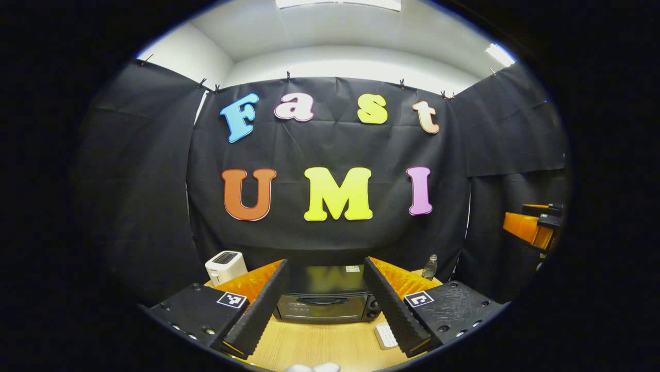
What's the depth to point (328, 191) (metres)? 0.841
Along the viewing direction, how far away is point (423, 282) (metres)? 0.083
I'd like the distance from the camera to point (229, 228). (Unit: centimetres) 76.3
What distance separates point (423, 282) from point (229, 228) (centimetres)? 92.6
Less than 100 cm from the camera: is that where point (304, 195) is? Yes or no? Yes.
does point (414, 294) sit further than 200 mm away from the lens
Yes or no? No.
